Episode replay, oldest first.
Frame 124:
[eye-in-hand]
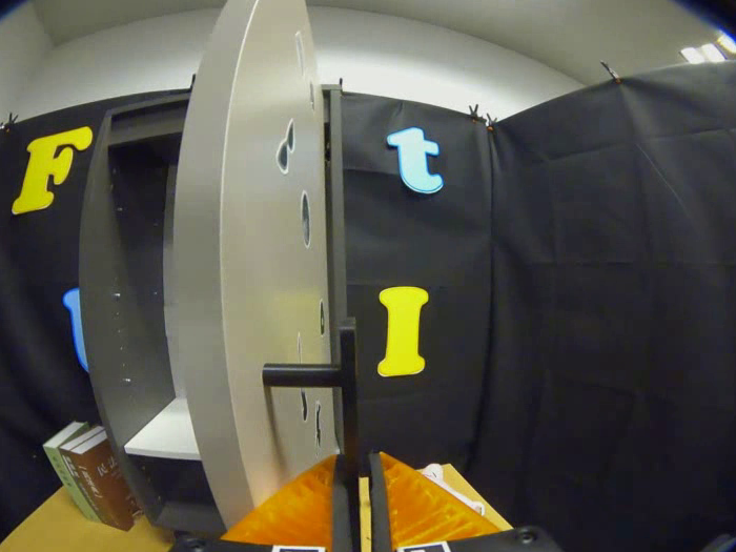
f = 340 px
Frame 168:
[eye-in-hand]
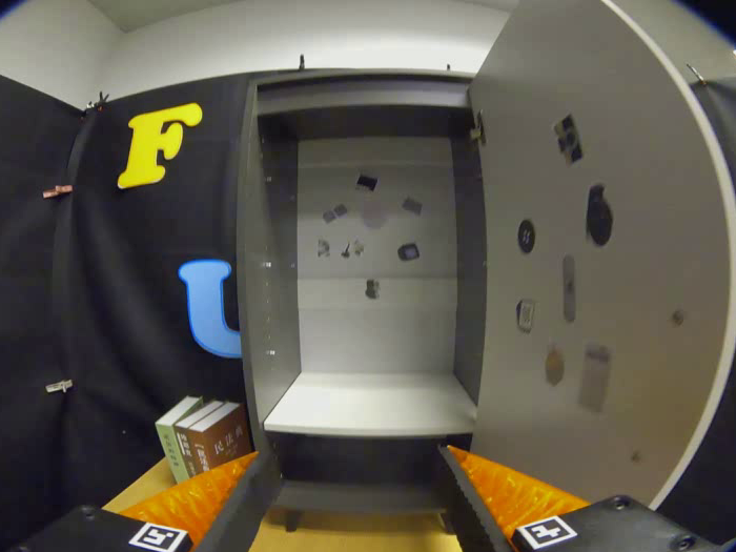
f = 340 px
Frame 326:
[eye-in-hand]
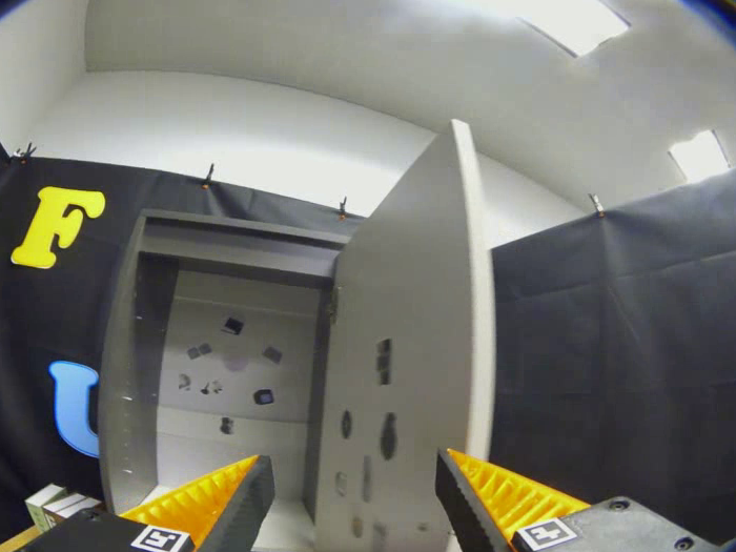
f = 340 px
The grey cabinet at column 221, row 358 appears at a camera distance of 27.5in.
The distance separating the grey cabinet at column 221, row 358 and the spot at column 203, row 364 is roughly 1.8in.
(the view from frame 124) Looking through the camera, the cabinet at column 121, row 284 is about 17.9in away.
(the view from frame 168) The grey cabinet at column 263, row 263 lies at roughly 21.0in from the camera.
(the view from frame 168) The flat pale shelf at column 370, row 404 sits 22.1in from the camera.
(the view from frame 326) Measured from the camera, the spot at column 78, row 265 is 29.3in away.
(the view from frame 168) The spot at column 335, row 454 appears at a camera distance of 25.8in.
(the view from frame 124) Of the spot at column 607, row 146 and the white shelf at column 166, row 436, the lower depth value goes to the white shelf at column 166, row 436.
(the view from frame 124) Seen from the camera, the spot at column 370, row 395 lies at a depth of 39.3in.
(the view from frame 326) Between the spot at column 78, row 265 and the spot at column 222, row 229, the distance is 26.0in.
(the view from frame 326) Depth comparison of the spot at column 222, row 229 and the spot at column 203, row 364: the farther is the spot at column 203, row 364.
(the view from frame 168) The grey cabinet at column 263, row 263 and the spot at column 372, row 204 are 12.7in apart.
